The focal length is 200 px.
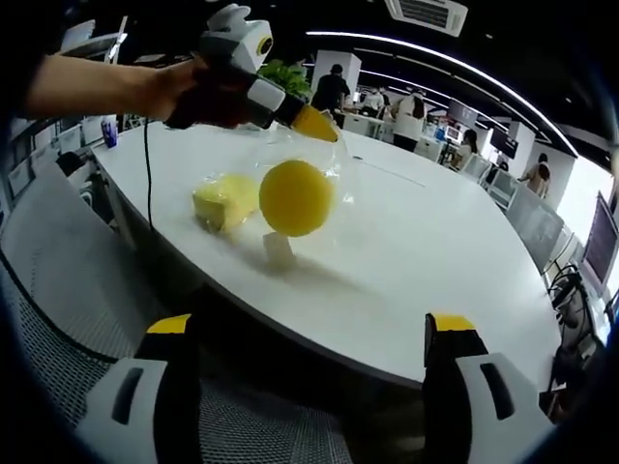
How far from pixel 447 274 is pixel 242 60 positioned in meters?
0.376

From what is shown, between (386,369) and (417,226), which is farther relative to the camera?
(417,226)

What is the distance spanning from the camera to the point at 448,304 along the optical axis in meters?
0.210

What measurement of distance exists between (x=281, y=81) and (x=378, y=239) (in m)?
0.728

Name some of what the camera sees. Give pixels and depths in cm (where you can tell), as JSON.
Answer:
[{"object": "yellow ball", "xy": [296, 197], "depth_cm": 20.3}, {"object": "clear bag", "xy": [329, 174]}, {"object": "white table", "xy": [435, 261], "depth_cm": 27.9}]

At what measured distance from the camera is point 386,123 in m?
2.729

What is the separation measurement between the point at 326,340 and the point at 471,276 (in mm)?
272

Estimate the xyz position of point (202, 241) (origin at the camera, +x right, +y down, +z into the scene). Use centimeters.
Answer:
(-14.3, 1.6, 24.1)

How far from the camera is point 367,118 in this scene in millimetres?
2884

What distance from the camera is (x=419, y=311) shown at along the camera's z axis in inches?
7.93

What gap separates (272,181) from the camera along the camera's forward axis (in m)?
0.206

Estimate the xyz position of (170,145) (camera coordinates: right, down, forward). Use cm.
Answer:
(-51.3, -30.4, 56.8)

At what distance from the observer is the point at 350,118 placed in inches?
114.99

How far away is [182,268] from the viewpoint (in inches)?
8.54

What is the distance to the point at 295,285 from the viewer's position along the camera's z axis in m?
0.213

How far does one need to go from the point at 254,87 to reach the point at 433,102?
6.801 metres

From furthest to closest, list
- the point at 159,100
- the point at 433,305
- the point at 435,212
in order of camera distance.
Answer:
the point at 435,212 > the point at 433,305 > the point at 159,100

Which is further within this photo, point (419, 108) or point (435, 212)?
point (419, 108)
